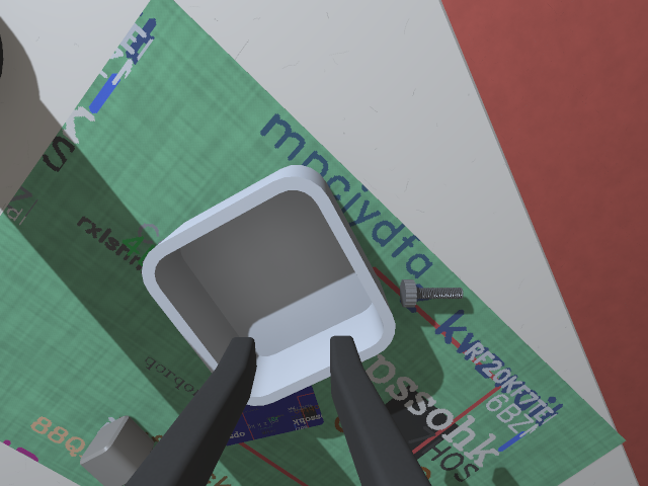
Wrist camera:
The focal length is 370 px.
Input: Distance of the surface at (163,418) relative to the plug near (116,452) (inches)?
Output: about 1.5 in
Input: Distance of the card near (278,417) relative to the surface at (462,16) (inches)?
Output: about 43.3 in
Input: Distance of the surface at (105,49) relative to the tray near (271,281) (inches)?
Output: about 6.7 in
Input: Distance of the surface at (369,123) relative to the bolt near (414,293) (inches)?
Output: about 4.5 in
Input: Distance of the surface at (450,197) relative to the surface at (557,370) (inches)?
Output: about 6.7 in
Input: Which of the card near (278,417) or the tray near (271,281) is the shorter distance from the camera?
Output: the tray
